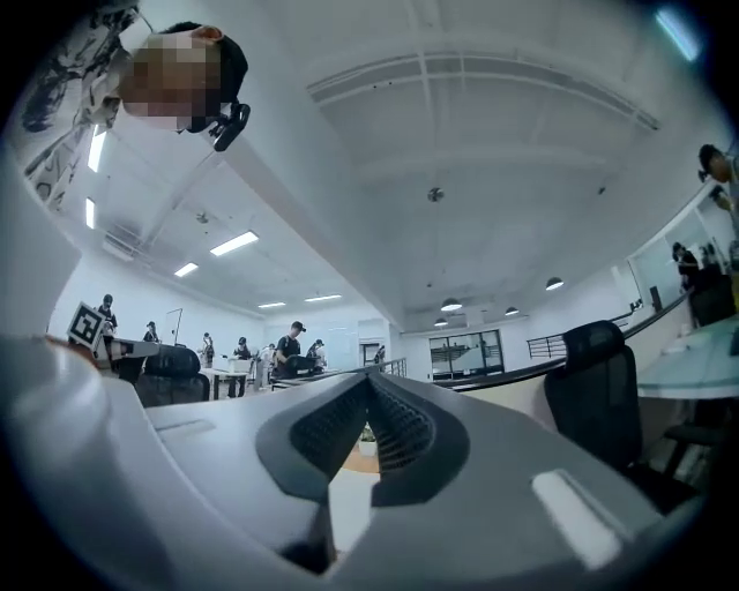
**Question:** between pixel 456,261 and pixel 443,133 which is further from camera
1: pixel 443,133
2: pixel 456,261
**Answer:** 2

**Question:** Distance of pixel 314,264 from the lens?
1: 32 ft
2: 15 ft
**Answer:** 2

**Question:** Pixel 295,178 or pixel 458,276: which one is nearer the camera?
1: pixel 458,276
2: pixel 295,178
**Answer:** 2

**Question:** Is pixel 364,314 at a shallower depth than pixel 360,158?
1: No
2: Yes
**Answer:** 1

**Question:** What's the straight distance from pixel 295,178 over to pixel 458,276?
1: 8 ft
2: 16 ft
3: 35 ft
4: 75 ft
**Answer:** 2

